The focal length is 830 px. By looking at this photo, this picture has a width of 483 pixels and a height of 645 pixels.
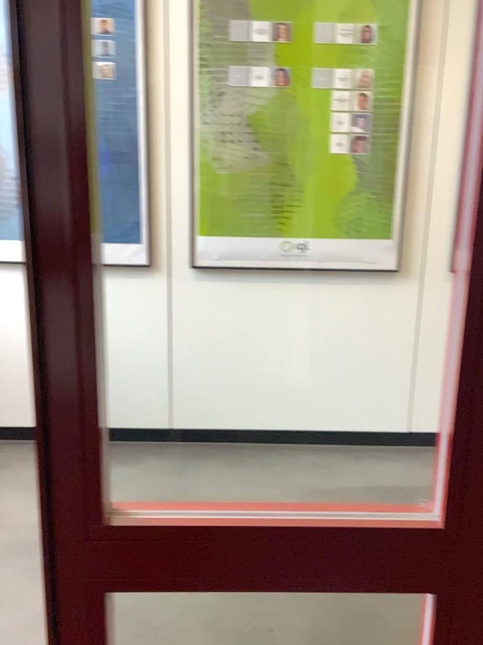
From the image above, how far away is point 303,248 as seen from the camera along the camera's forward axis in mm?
3604

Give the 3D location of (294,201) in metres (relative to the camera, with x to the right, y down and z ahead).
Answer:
(0.23, -0.51, 3.53)

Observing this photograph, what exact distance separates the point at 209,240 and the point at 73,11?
2701mm

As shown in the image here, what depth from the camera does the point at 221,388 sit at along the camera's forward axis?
3.78 metres

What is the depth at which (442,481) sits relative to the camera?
986 mm

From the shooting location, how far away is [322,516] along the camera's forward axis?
0.98 metres

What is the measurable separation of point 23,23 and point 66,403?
40 centimetres

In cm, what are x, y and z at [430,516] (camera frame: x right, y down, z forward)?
(23, 23, 99)

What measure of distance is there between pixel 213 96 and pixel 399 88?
30.3 inches

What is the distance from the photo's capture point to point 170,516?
3.28 feet

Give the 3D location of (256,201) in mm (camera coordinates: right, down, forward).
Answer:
(63, -512, 3550)

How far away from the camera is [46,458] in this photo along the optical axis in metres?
0.95

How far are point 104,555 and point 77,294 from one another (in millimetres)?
320

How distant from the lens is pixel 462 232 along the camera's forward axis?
0.88 m

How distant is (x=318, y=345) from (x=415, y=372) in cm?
47

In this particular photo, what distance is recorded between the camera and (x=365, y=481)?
3.64 m

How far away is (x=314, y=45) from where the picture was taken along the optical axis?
3.36 metres
